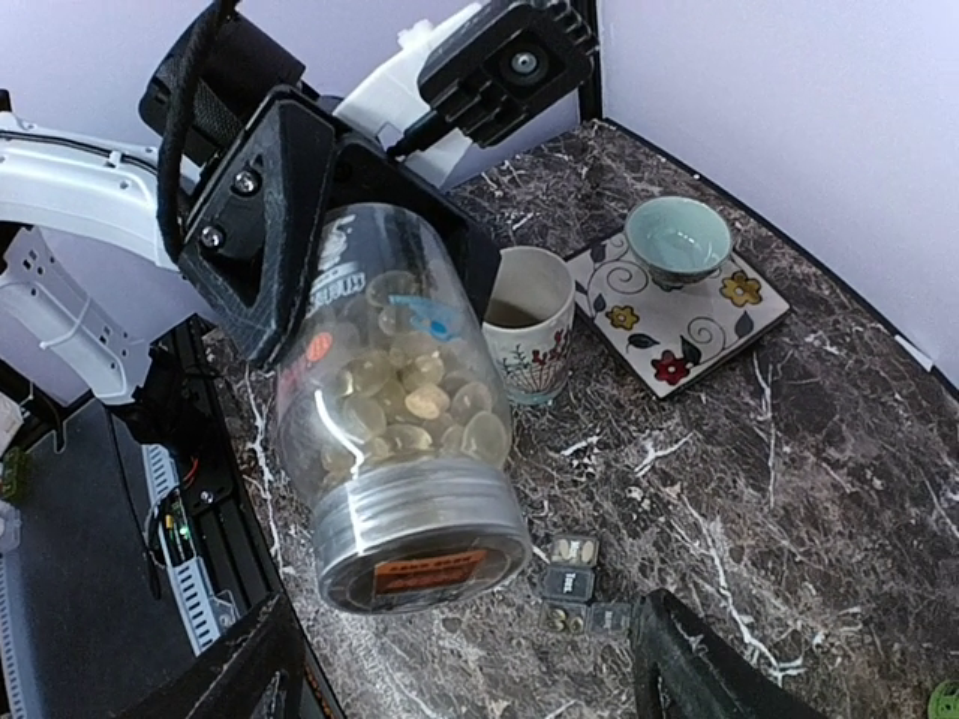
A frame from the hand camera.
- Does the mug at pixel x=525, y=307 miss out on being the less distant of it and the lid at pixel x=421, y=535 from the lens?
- Yes.
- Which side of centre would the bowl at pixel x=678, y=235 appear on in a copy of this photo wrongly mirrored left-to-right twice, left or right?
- Right.
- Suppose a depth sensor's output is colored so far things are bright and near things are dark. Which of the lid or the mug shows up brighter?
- The mug.
